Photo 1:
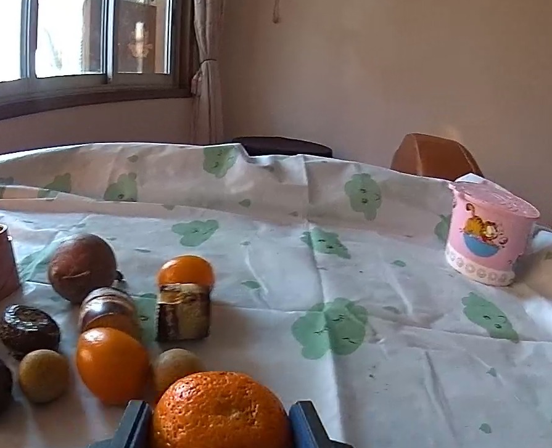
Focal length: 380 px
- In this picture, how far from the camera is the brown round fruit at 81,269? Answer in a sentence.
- The camera is 20.9 cm from the brown round fruit at 81,269.
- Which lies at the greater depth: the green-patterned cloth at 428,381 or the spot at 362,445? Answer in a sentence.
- It's the green-patterned cloth at 428,381.
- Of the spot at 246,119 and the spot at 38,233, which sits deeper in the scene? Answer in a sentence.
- My answer is the spot at 246,119.
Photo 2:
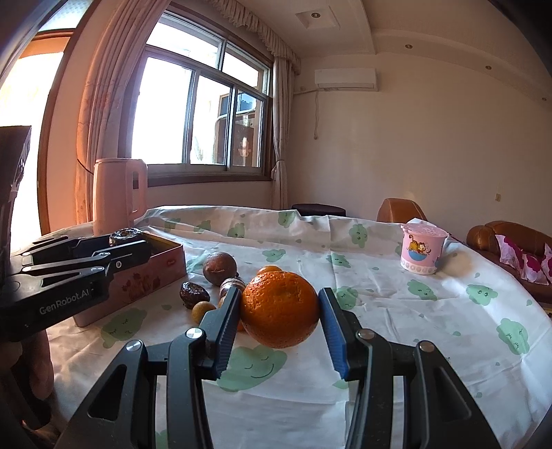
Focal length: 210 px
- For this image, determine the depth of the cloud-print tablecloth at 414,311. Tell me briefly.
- Roughly 22.9 cm from the viewpoint.
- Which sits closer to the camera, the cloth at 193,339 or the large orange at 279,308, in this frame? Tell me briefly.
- Looks like the cloth.
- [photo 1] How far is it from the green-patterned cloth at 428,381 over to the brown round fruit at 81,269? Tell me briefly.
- About 22.0 cm apart.
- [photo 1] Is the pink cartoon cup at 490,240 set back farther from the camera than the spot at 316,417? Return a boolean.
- True
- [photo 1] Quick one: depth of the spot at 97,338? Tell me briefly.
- About 15.4 cm from the camera.
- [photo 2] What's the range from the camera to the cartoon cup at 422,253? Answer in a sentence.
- Its depth is about 32.9 cm.
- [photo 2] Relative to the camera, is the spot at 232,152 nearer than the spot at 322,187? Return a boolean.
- True
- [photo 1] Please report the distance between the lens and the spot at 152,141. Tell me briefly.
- Somewhere near 207.5 cm.
